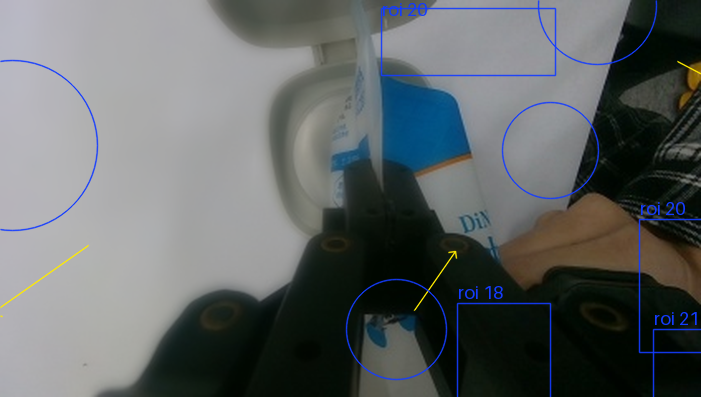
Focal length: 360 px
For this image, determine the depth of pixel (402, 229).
About 8.7 centimeters

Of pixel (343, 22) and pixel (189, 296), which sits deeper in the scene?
Pixel (189, 296)

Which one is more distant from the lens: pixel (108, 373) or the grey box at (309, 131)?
Pixel (108, 373)

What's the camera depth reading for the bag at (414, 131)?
About 14.0 centimeters

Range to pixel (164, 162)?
About 24.7 centimeters

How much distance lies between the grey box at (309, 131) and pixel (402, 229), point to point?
About 9.6 centimeters

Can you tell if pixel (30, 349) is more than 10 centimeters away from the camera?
Yes

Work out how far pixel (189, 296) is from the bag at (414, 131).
About 20.4 centimeters

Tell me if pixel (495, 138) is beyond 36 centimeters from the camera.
No

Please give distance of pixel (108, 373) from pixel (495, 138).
About 32.3 centimeters

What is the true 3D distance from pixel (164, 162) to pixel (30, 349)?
About 16.3 centimeters

